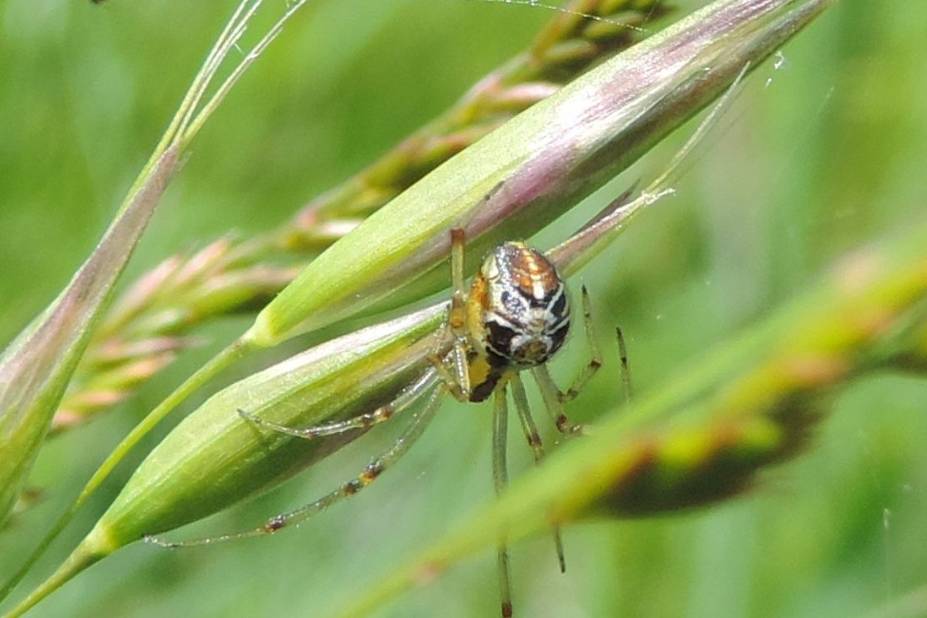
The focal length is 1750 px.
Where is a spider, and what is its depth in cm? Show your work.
Location: (476, 375)
Endpoints: (161, 543), (584, 289)
Size in pixels = √((584 − 161)² + (543 − 289)²) = 493 px
Actual size ≈ 1.2 cm
Distance from the camera = focal length × actual size ÷ size in pixels = 1750 × 1.2 ÷ 493 = 4.3 cm
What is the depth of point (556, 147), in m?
0.04
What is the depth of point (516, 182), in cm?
3.5
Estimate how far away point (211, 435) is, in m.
0.04
